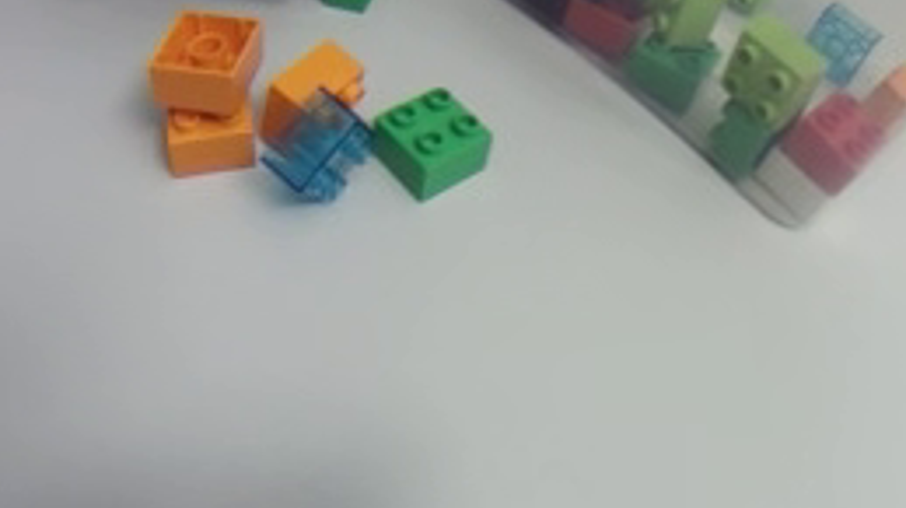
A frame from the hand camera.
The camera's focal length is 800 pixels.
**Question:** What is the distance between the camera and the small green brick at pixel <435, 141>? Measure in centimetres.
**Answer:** 27.4

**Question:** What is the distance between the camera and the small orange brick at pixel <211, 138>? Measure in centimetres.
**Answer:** 25.3

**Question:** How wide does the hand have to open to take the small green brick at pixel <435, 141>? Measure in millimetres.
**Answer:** 36

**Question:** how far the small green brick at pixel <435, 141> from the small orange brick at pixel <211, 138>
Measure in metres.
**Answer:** 0.080

